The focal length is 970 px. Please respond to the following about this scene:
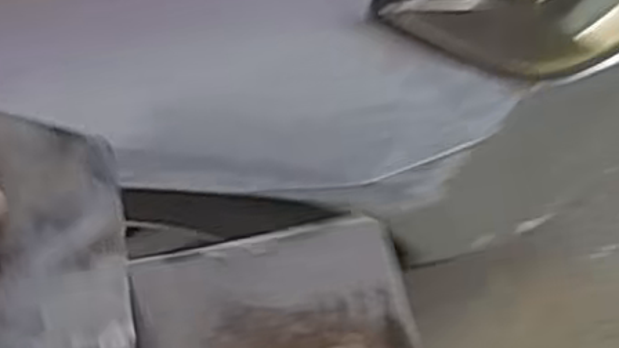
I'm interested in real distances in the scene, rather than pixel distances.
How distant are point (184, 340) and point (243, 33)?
27.3 cm

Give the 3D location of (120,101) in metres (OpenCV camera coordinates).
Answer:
(-0.111, -0.043, 0.604)

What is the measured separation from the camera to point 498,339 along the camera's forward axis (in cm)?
125.2

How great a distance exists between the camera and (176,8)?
0.573 m

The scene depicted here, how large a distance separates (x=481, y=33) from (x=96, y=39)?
0.787ft

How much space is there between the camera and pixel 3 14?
1.855 ft

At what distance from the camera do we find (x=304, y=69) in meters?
0.613

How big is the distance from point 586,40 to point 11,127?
453 millimetres

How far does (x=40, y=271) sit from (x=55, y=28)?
0.237 metres

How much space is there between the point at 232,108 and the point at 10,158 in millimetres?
265

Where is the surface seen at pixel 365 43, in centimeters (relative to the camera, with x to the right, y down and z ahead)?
(3.5, -8.1, 60.6)

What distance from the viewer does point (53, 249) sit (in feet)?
1.214

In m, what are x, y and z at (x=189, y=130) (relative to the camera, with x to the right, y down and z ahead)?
(-0.074, -0.027, 0.632)

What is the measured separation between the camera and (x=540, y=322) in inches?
49.41

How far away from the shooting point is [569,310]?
49.37 inches

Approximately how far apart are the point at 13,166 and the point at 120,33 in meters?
0.222

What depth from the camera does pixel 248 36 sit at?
0.592 m

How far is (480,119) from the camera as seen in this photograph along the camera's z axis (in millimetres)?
698
